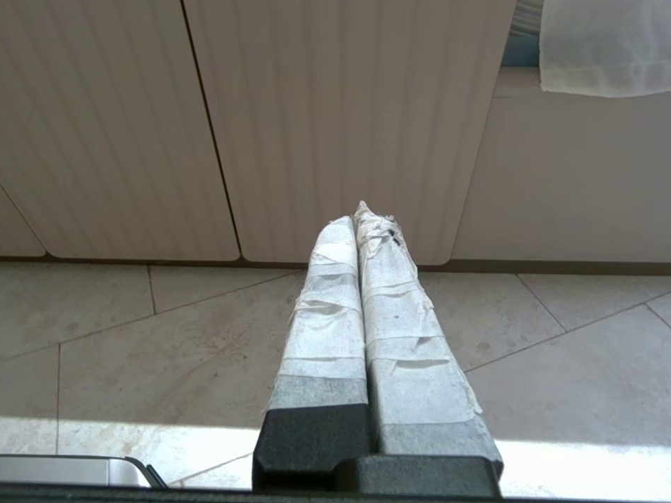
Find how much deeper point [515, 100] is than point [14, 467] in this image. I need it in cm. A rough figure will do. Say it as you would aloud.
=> nineteen centimetres
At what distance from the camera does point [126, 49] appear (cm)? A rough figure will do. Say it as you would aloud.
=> sixty centimetres
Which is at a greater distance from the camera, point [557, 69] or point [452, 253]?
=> point [452, 253]
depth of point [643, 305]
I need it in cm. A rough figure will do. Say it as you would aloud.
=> eighty-nine centimetres
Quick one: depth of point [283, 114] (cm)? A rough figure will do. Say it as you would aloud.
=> sixty-seven centimetres
